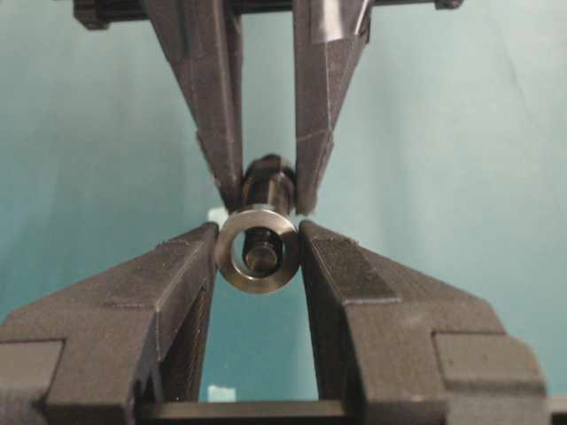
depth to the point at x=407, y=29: 12.0 in
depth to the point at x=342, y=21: 5.0 in
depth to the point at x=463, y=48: 11.8 in
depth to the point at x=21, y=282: 8.8 in
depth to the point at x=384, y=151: 10.3 in
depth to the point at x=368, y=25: 5.4 in
